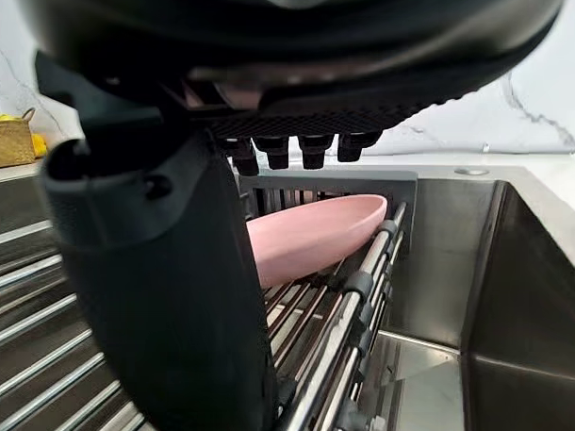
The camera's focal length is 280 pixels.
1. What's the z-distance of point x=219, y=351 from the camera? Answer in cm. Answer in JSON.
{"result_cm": 6.1}
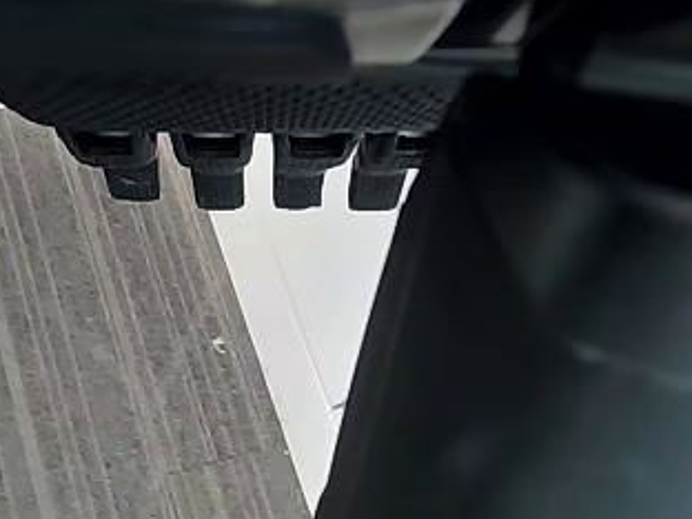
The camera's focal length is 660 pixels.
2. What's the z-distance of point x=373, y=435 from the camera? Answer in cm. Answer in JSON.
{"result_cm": 6.1}
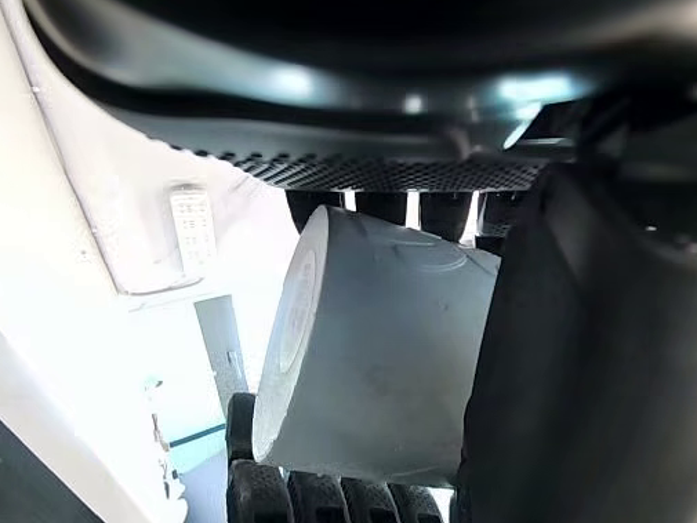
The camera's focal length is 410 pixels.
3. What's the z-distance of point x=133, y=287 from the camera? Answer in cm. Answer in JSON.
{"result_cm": 103.9}
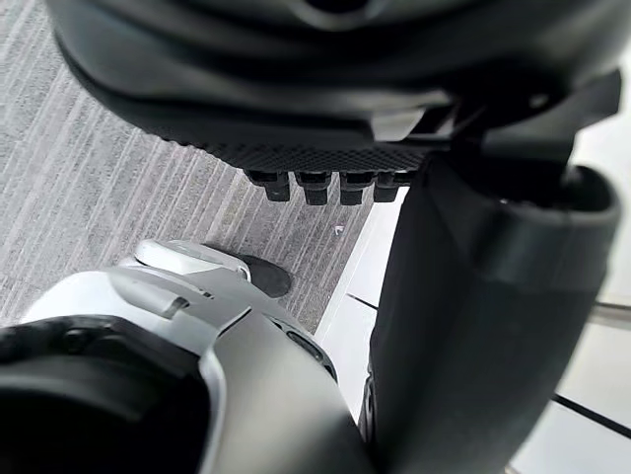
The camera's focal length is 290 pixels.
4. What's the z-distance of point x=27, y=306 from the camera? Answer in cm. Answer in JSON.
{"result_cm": 53.3}
